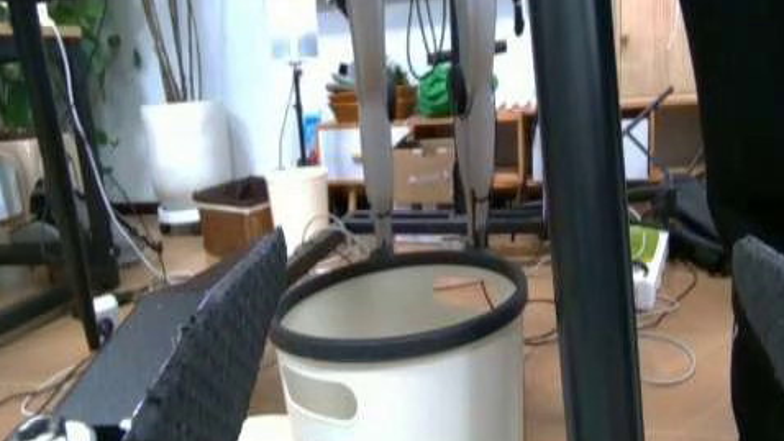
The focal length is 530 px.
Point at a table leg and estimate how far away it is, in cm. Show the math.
Position in the image: (574, 254)
Edges: (549, 221), (624, 214)
Size in pixels = √((624 - 549)² + (221 - 214)²) = 75 px
Physical size ≈ 4.4 cm
Distance from the camera = focal length · physical size / size in pixels = 530 · 4.4 / 75 = 31.1 cm
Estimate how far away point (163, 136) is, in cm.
252.0
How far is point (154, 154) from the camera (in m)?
2.557
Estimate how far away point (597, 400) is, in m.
0.313
